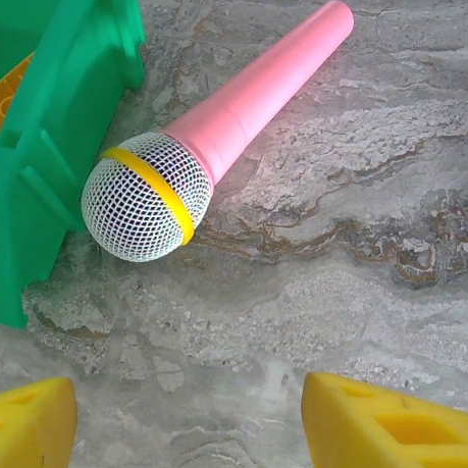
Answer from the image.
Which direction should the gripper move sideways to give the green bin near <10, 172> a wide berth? Right
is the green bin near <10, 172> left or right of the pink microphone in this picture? Left
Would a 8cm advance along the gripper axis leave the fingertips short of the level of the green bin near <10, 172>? No
